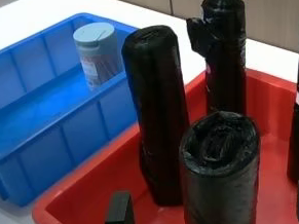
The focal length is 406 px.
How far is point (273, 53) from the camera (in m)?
0.580
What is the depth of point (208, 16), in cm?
35.6
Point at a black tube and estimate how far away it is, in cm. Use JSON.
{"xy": [219, 184], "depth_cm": 18.7}
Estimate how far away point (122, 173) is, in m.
0.346
